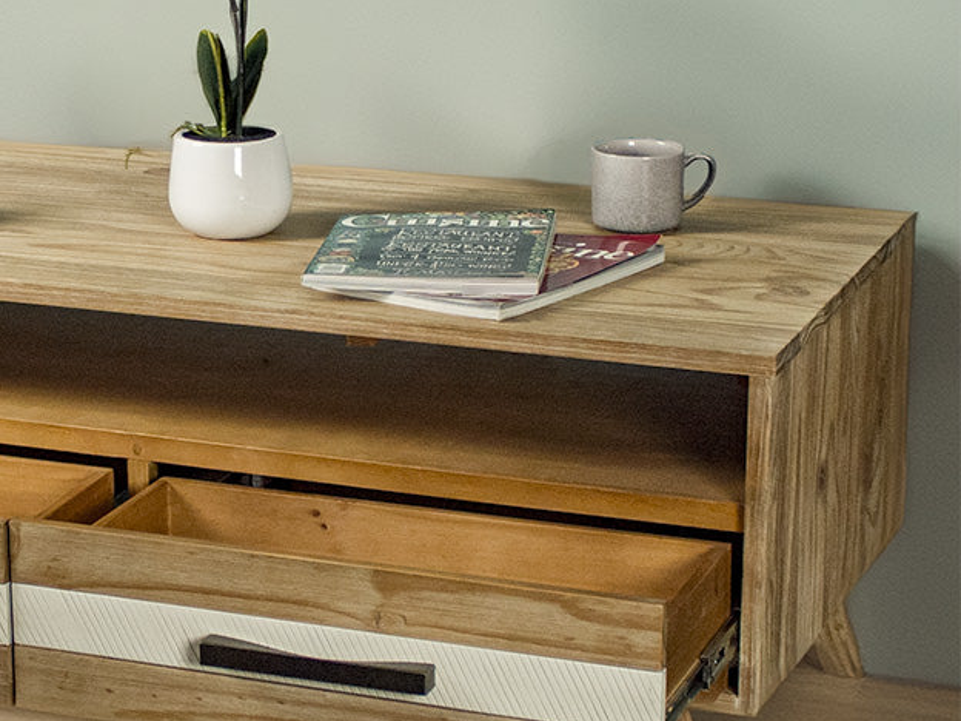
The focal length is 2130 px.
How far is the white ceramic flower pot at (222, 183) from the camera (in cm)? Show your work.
Endpoints: (168, 183), (291, 183)
True size ~ 11.1 cm
Size in the image = 291 - 168 = 123 px
Depth = focal length * true size / size in the image = 2130 * 11.1 / 123 = 192.2 cm
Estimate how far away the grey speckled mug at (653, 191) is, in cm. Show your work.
Endpoints: (591, 182), (713, 182)
True size ~ 11.0 cm
Size in the image = 713 - 591 = 122 px
Depth = focal length * true size / size in the image = 2130 * 11.0 / 122 = 192.0 cm
